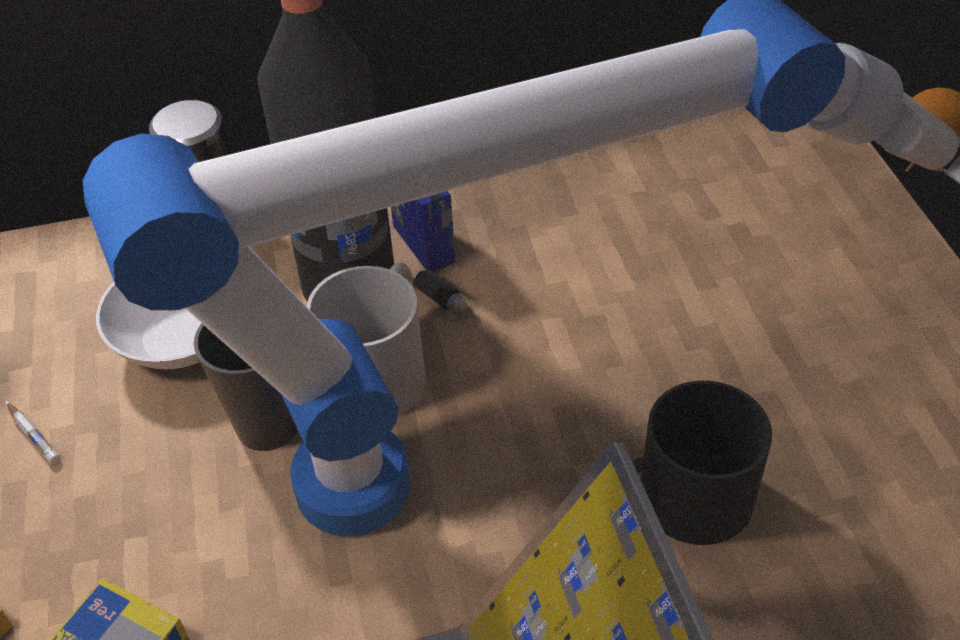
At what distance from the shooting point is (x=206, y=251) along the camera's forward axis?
2.016 feet

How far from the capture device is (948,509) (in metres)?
0.86

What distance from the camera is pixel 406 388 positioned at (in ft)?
3.03

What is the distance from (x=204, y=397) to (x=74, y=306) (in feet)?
0.58

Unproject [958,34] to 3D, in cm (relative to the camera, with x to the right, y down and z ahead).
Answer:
(124.4, -74.2, 291.8)

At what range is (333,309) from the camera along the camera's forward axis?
0.94 metres

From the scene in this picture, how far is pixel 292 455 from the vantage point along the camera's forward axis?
915mm

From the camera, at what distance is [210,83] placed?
4.175ft

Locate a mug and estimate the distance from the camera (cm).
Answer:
(704,445), 89.5 cm

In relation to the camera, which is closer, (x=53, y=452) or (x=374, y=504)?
(x=374, y=504)

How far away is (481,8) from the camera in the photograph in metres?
1.28

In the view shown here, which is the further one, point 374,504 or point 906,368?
point 906,368

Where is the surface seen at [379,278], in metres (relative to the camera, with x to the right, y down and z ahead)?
(-0.083, -0.034, 0.928)

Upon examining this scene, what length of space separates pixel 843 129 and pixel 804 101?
0.238 feet

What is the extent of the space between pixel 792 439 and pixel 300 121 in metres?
0.47

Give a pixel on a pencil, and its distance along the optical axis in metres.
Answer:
(34,434), 0.927 metres

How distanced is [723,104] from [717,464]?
0.30 m

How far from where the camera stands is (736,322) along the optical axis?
3.274ft

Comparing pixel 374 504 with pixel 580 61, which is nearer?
pixel 374 504
